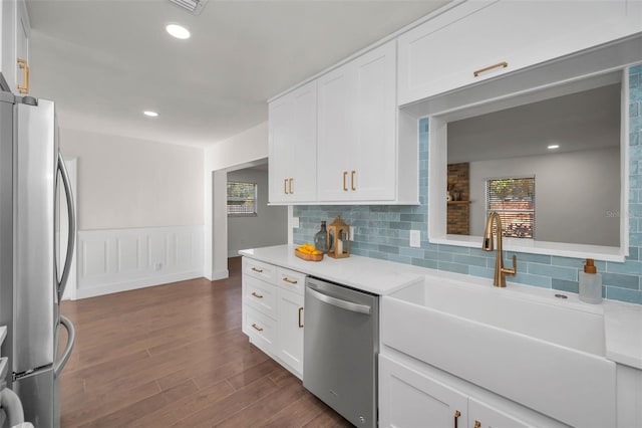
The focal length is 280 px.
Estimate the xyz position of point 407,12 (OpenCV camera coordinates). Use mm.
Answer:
(497, -1151, 1582)

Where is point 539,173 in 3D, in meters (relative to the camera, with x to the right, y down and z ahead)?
(3.83, -0.71, 4.85)

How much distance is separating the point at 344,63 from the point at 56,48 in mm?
2025

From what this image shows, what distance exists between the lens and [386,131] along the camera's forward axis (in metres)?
1.82

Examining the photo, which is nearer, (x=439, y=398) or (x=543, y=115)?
(x=439, y=398)

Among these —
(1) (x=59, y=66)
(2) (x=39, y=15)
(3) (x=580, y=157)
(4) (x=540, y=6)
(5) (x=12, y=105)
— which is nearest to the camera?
(5) (x=12, y=105)

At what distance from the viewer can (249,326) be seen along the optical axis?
8.58ft

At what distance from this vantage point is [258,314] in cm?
247

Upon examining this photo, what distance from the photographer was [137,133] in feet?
13.6

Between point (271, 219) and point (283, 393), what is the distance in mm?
6219

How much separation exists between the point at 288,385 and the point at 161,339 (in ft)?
5.09

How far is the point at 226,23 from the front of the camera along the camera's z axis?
1.68 m

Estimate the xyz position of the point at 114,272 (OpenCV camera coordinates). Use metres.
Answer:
(-3.18, 0.90, 4.26)

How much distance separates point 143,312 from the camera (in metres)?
3.47

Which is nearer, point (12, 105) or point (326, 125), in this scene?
point (12, 105)

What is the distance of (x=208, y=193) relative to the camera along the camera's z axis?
5.07 m

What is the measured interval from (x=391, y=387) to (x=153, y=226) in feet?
15.0

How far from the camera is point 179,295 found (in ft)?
13.5

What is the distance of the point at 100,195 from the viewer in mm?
4148

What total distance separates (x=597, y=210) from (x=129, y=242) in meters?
6.68

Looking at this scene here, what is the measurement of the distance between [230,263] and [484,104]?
6.12m

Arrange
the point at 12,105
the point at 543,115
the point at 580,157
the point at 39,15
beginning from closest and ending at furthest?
the point at 12,105 → the point at 39,15 → the point at 543,115 → the point at 580,157

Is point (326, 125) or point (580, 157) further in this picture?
point (580, 157)
